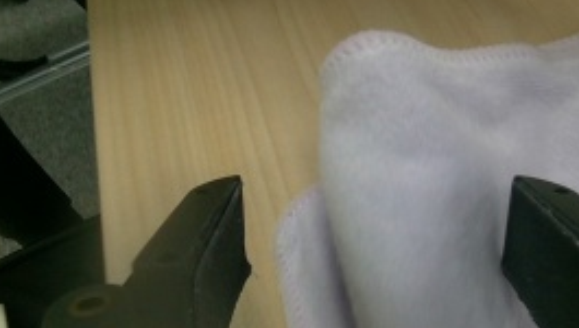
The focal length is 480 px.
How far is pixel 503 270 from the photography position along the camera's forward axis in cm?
9.7

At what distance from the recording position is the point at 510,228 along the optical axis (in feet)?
0.304

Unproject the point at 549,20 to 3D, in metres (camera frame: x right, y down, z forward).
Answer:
(0.090, -0.049, 0.157)

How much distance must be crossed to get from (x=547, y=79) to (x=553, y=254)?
0.080 meters

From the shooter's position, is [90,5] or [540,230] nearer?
[540,230]

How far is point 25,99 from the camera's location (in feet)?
4.156

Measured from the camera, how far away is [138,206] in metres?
0.164

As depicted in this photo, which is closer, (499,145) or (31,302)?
(499,145)

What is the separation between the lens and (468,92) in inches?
5.24

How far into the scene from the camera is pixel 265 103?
0.564 feet

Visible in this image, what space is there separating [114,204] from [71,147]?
1073 mm

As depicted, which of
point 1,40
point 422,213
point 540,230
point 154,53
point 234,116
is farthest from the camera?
point 1,40

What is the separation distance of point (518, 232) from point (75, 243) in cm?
33.7

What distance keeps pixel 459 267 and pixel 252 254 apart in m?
0.068

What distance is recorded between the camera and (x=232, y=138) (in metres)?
0.168

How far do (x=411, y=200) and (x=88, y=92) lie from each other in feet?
4.055

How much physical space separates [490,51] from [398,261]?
0.249 feet

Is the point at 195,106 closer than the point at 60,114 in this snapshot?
Yes

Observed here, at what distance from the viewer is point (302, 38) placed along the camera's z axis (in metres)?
0.184

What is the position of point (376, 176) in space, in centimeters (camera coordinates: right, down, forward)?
(2.2, 0.3, 11.7)

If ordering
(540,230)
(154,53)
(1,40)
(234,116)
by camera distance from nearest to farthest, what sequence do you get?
(540,230) → (234,116) → (154,53) → (1,40)

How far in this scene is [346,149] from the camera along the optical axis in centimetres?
12.1

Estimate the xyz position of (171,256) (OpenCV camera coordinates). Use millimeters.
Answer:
(-18, 14, 75)
